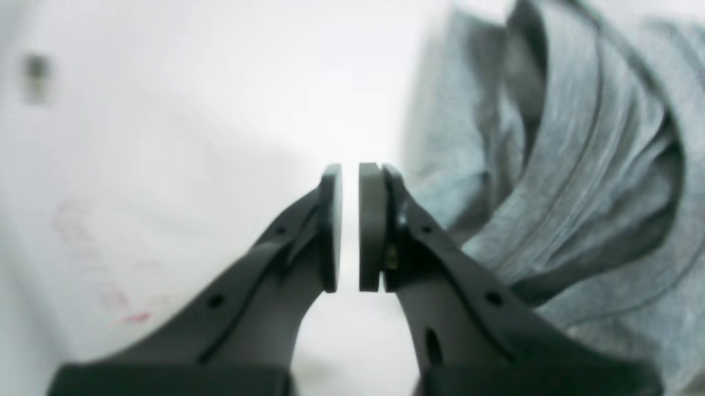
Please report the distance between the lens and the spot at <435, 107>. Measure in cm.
20 cm.
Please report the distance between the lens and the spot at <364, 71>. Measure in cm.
21 cm.
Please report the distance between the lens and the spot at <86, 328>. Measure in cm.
36 cm.
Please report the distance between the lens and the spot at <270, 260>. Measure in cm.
7 cm.
